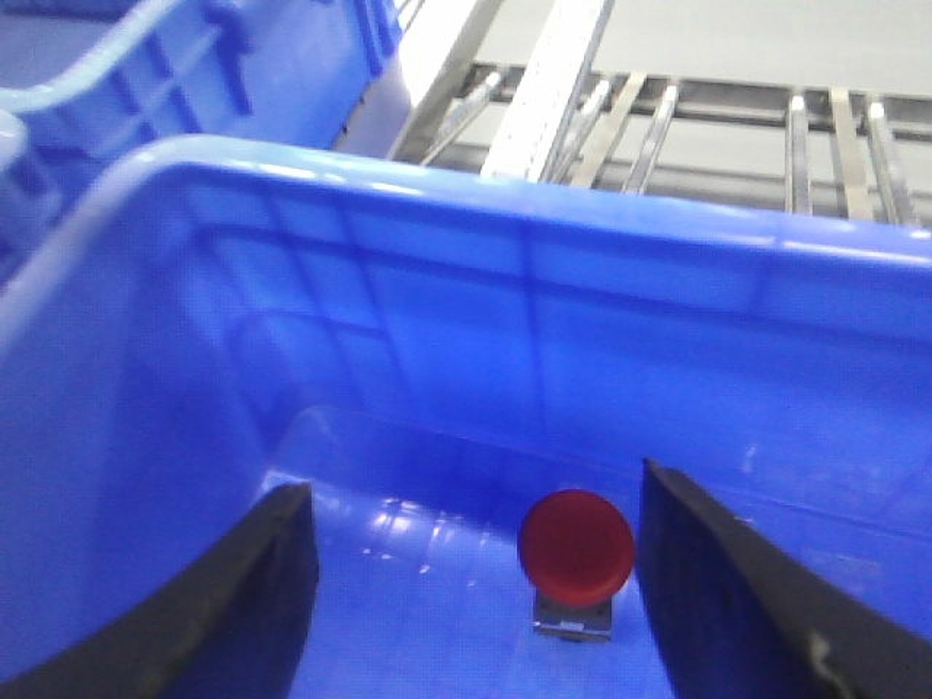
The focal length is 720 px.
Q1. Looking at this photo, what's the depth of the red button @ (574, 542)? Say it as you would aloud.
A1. Twenty-four centimetres.

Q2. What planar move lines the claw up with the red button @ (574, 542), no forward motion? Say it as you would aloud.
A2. Right: three centimetres, then down: eight centimetres.

